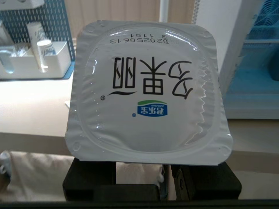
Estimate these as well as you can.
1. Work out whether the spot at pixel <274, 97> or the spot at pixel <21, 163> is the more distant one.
the spot at pixel <21, 163>
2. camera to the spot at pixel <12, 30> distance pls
74.3 centimetres
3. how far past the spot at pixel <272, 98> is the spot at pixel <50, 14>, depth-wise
15.7 centimetres
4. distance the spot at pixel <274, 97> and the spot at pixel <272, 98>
1.0 centimetres
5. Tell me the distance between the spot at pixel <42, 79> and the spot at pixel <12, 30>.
24.7 centimetres
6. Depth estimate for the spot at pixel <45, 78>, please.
74.0 centimetres
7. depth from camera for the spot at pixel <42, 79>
74.2 centimetres
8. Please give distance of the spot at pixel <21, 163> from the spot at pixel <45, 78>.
42.8 centimetres
